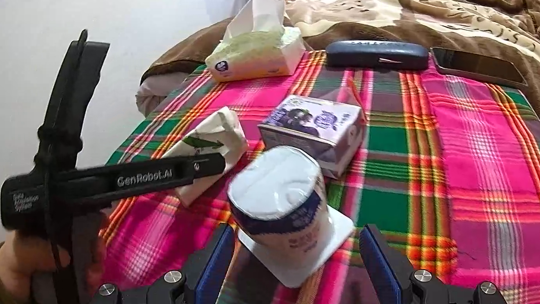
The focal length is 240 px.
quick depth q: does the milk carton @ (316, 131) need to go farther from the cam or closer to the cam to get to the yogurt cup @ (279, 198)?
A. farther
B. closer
B.
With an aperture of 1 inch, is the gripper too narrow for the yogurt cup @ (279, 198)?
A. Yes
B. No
A.
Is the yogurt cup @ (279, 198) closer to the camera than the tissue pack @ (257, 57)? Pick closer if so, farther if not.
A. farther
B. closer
B.
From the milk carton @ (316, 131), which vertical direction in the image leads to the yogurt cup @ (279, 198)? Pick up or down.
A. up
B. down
B.
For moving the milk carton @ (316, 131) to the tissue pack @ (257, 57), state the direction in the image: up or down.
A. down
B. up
B.
